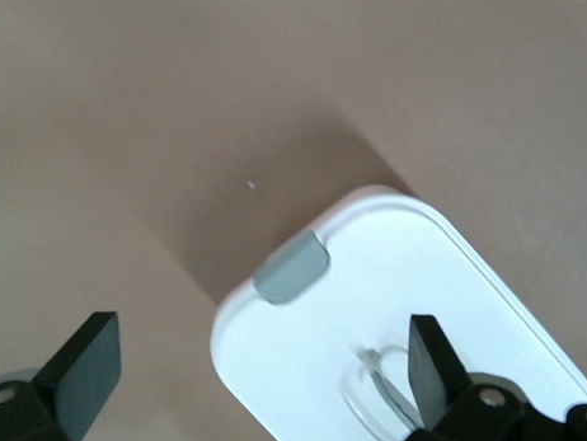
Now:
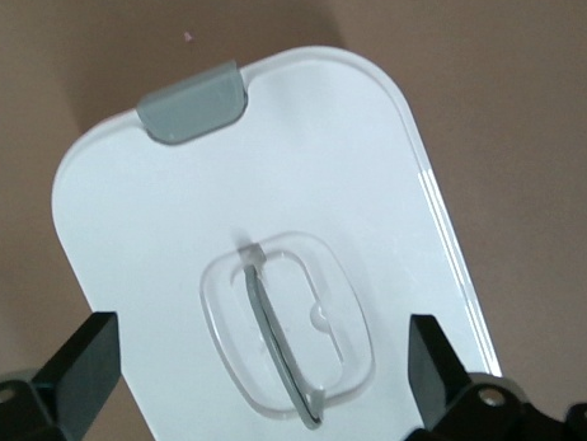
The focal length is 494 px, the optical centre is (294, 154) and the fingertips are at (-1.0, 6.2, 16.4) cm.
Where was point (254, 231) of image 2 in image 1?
[366, 341]
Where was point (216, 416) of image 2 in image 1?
out of view
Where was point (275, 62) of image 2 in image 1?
[340, 222]
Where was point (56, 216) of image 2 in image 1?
[223, 375]
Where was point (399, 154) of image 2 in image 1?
[451, 254]
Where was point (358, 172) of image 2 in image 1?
[426, 276]
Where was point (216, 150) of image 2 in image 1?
[319, 295]
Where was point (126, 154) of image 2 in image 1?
[258, 320]
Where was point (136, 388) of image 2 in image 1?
out of view
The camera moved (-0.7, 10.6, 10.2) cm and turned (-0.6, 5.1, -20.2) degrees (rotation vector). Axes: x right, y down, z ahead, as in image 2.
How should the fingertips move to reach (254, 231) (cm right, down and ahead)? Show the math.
In image 1: (366, 341)
Lens distortion: small
Corrected for the turn = (366, 341) rotated by (0.6, -5.1, 20.2) degrees = (255, 340)
Disparity in y = 340 - 231 = 109 px
Pixels from centre = 340 - 154 = 186 px
Depth = (focal length * move down - pixels from centre * move ahead) / disparity = (494 * 10.6 - 186 * 10.2) / 109 = (5236.4 - 1897.2) / 109 = 3339.2 / 109 = 30.6 cm
Right of the camera = (x - centre x) * depth / focal length = (254 - 294) * 30.6 / 494 = -2.5 cm
Down from the camera = (y - centre y) * depth / focal length = (231 - 154) * 30.6 / 494 = 4.8 cm
Offset = (right, down, depth) - fingertips = (-2.5, 4.8, 30.6) - (-1.0, 6.2, 16.4) = (-1.5, -1.4, 14.2) cm
Is that point where the fingertips would close? no
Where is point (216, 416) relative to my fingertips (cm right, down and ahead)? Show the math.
In image 1: out of view, so can't triangulate
Estimated depth ~ 32.6 cm
Right of the camera ~ -5.2 cm
Down from the camera ~ 17.5 cm
Offset = (right, down, depth) - fingertips = (-5.2, 17.5, 32.6) - (-1.0, 6.2, 16.4) = (-4.2, 11.3, 16.2) cm
Is that point where the fingertips would close? no
